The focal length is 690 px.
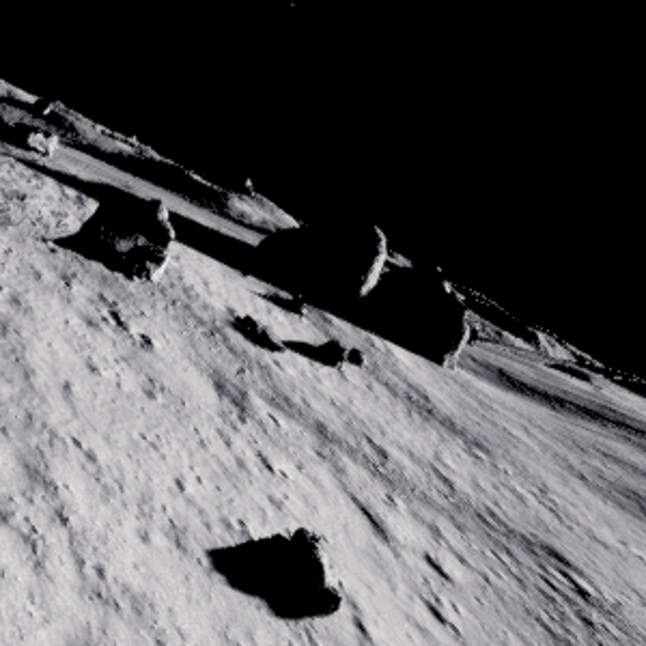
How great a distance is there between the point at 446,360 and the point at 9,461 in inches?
1949

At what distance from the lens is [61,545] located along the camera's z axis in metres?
10.6

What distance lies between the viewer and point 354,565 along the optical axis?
15.7 m

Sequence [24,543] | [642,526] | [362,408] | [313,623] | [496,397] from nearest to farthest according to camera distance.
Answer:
1. [24,543]
2. [313,623]
3. [362,408]
4. [642,526]
5. [496,397]

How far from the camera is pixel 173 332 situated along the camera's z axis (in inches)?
942

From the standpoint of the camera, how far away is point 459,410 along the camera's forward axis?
1757 inches

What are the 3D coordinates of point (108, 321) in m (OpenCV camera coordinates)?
(-6.22, 0.05, 21.10)

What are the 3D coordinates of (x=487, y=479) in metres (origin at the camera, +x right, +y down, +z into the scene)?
(8.00, 7.57, 32.12)

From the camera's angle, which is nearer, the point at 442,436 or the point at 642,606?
the point at 642,606

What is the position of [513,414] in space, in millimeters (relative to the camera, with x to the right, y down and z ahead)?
(15731, 7631, 54675)

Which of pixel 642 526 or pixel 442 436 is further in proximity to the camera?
pixel 642 526

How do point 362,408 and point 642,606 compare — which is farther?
point 362,408

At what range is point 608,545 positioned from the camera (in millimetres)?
31511

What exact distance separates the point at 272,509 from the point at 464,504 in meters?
12.0

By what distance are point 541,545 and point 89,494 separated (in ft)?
64.1

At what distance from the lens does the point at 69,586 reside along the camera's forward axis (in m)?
9.95

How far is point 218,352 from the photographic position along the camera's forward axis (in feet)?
82.3

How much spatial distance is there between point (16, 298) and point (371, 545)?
1115 cm

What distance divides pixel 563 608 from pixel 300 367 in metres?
14.8

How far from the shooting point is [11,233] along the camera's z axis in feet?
76.8

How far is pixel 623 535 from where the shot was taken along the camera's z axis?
1374 inches

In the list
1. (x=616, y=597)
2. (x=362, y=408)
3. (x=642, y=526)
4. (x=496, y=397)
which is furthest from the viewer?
(x=496, y=397)

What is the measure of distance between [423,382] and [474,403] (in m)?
5.71
